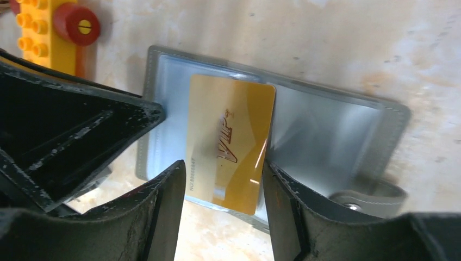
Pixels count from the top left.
Input: What's the physical length of the gold card at (231, 103)?
Output: 3.4 inches
Input: Can you estimate how wide the gold card at (231, 103) actually is?
Output: 2.1 inches
Input: how far away is the gold card at (231, 103) from the camera in this shot
Output: 5.6 inches
